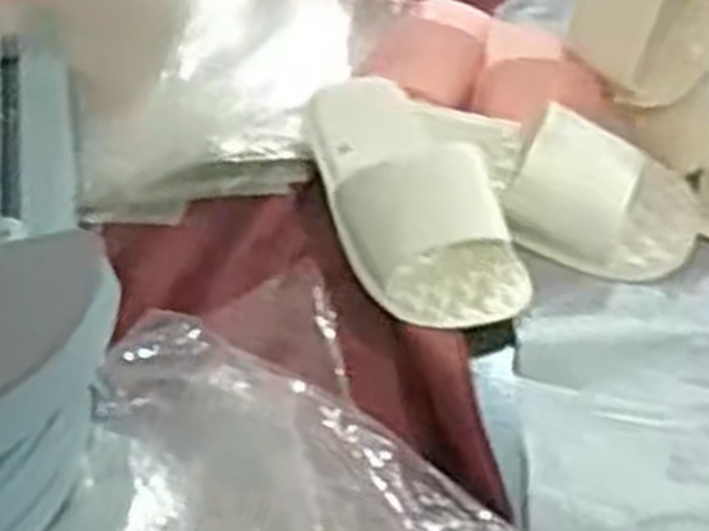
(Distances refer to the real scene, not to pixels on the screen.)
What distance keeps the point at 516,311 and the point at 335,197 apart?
0.141m

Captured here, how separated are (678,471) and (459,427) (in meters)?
0.122

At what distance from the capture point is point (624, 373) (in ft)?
2.382

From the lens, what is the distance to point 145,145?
0.861 meters

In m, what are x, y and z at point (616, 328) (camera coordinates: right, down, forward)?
(0.156, 0.039, 0.751)

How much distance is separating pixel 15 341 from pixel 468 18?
52.2cm

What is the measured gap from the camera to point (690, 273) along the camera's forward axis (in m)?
0.787

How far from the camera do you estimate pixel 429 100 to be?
90.8 cm

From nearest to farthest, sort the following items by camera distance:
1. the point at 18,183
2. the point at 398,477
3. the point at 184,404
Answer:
the point at 398,477
the point at 184,404
the point at 18,183

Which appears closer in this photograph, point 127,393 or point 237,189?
point 127,393

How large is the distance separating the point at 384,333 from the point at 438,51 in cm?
27.5

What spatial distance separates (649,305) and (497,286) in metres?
0.092

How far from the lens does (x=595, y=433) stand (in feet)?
2.261

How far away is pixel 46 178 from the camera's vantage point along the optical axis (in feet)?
2.506

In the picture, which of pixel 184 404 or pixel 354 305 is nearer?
pixel 184 404

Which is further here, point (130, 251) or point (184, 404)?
point (130, 251)

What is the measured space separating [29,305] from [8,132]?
0.765 feet

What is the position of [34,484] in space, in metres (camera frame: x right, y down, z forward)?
(-0.167, 0.115, 0.601)

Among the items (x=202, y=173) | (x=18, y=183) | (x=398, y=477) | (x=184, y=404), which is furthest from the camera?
(x=202, y=173)

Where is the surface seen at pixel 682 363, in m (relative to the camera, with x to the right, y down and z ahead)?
(0.189, 0.058, 0.733)

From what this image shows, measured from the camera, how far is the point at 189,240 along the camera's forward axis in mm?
818

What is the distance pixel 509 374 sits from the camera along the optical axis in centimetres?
71.7

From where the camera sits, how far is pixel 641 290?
0.776 meters
